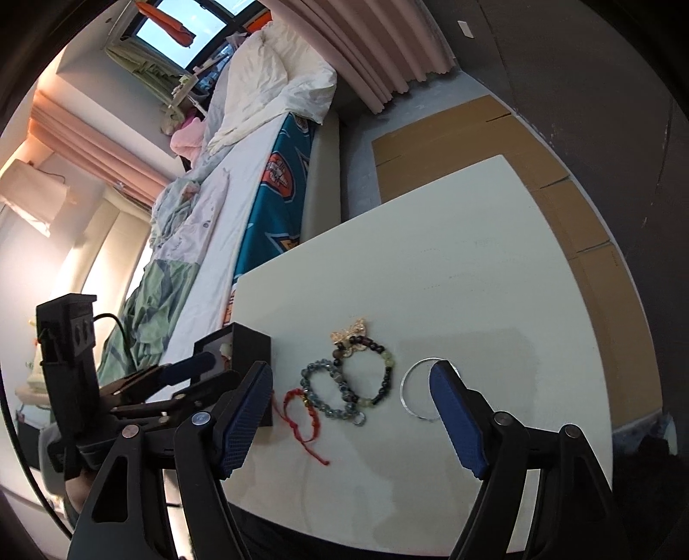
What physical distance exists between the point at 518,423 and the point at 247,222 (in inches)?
22.87

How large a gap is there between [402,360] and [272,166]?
0.65 meters

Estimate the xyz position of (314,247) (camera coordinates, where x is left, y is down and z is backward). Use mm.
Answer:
(45, -65, -350)

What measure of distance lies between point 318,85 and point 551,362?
1282mm

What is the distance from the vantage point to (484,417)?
2.84 inches

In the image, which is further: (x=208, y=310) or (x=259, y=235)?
(x=259, y=235)

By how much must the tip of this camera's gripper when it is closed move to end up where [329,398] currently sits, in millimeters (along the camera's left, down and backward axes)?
(20, 63, -117)

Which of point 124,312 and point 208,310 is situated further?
point 124,312

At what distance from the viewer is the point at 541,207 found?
59.2 centimetres

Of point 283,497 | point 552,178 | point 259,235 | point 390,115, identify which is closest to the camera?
point 283,497

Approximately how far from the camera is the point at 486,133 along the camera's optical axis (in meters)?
0.80

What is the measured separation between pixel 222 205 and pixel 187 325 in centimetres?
37.9

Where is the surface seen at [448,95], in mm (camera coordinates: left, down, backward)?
(-529, -1053, -1024)

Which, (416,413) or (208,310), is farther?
(208,310)

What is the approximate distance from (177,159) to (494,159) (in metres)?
2.25

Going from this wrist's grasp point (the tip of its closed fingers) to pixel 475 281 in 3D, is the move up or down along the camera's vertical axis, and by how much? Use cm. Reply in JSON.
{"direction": "up", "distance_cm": 4.9}

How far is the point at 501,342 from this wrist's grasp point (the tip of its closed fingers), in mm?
123

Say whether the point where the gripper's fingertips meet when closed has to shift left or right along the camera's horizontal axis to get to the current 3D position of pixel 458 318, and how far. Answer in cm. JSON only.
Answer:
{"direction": "right", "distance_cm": 8.9}

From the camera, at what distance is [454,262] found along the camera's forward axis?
8.87 inches

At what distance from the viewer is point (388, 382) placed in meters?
0.22

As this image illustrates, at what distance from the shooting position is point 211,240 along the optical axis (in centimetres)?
61.6

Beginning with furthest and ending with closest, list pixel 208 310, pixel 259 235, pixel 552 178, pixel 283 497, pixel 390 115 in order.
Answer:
pixel 390 115
pixel 552 178
pixel 259 235
pixel 208 310
pixel 283 497

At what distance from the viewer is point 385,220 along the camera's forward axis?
296mm

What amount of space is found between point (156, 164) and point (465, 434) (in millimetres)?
2492

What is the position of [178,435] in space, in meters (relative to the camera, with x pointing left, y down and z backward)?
(0.052, 0.043, -0.061)

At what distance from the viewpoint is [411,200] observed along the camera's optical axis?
0.931 ft

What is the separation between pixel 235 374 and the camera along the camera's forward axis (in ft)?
0.58
